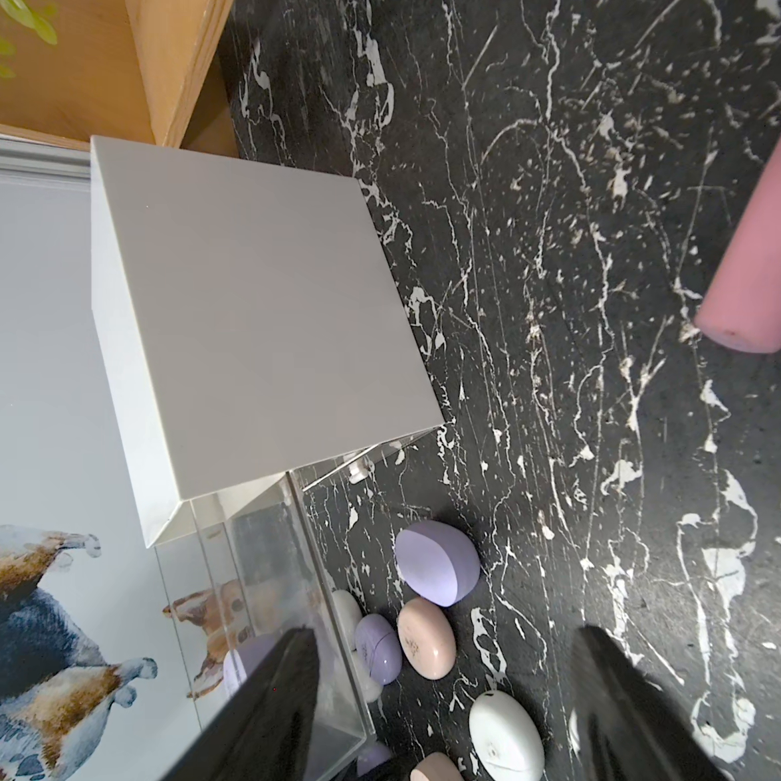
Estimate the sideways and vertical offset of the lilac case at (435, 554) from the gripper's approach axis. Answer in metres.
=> 0.008 metres to the left; 0.110 metres down.
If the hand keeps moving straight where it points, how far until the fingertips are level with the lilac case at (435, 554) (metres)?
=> ~0.135 metres.
